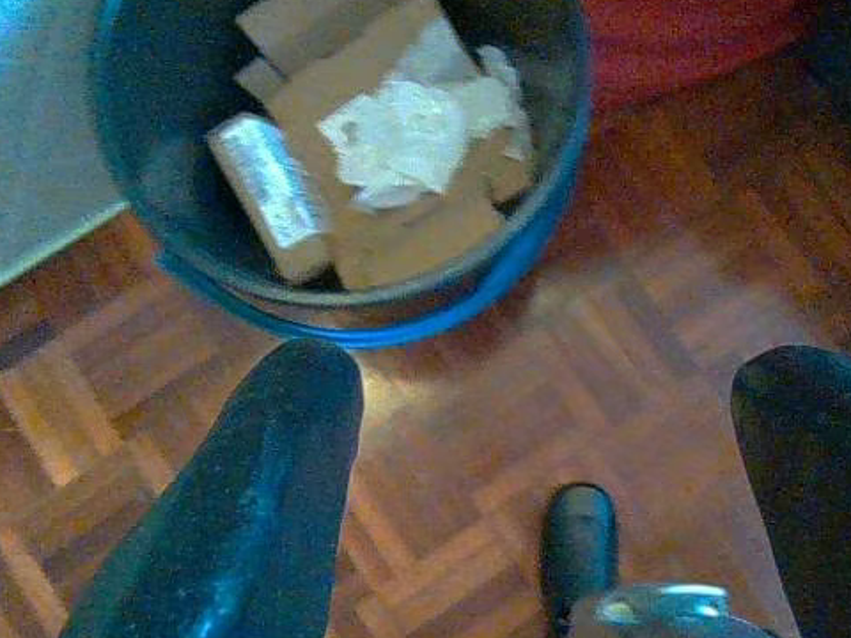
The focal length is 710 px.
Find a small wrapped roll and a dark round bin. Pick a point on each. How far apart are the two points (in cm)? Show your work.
Small wrapped roll: at (272, 183), depth: about 51.6 cm
Dark round bin: at (153, 220), depth: about 41.3 cm
Difference across the image: about 5.9 cm
Depth difference = 51.6 - 41.3 = 10.3 cm
Straight-line distance = sqrt(difference across the image^2 + depth difference^2) = sqrt(5.9^2 + 10.3^2) = 11.9 cm
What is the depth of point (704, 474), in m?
0.656
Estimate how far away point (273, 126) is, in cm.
53.4
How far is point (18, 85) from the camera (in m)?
0.448
